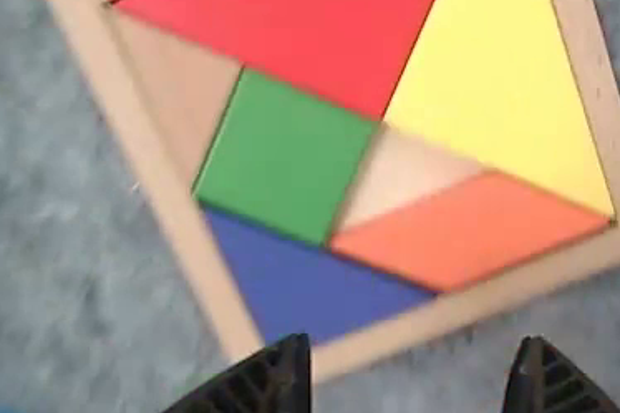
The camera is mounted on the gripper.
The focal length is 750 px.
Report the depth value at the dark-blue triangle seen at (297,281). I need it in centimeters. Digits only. 20.6
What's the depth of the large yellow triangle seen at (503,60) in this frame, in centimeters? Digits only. 19.9
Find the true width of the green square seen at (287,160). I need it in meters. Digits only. 0.038
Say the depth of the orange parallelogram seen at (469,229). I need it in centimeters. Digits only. 21.1
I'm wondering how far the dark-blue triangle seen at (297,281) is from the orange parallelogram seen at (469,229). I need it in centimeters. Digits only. 5.0
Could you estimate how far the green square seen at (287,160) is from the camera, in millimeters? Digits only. 200
